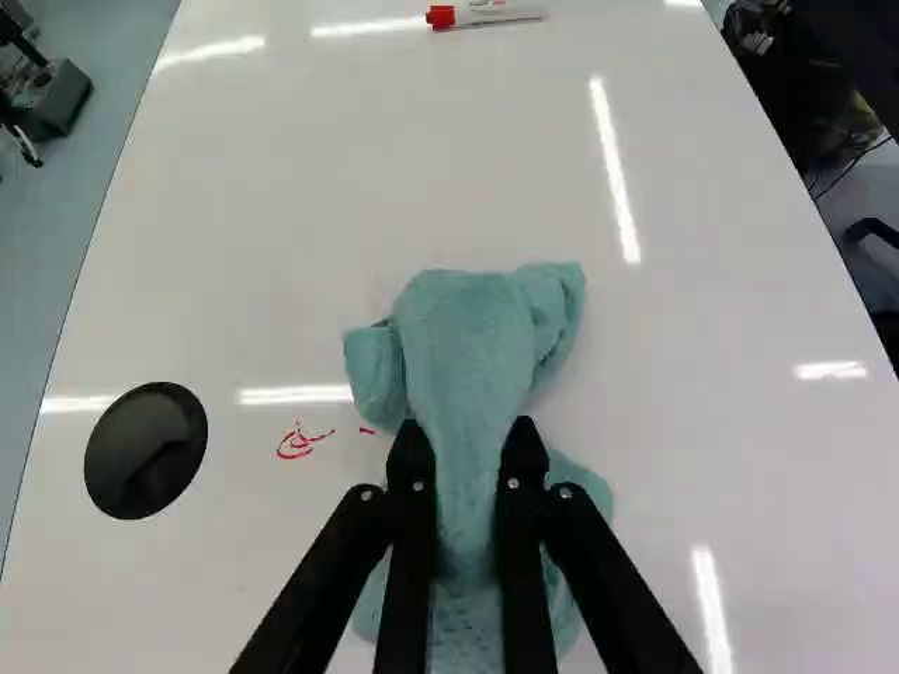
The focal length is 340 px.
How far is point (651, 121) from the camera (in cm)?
28.7
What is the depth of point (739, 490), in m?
0.194
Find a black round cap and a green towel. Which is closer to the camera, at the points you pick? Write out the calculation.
Black round cap: at (145, 450), depth ≈ 22.0 cm
Green towel: at (478, 344), depth ≈ 12.8 cm
Depths: 12.8 < 22.0
Closer: green towel
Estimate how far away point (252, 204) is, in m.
0.281
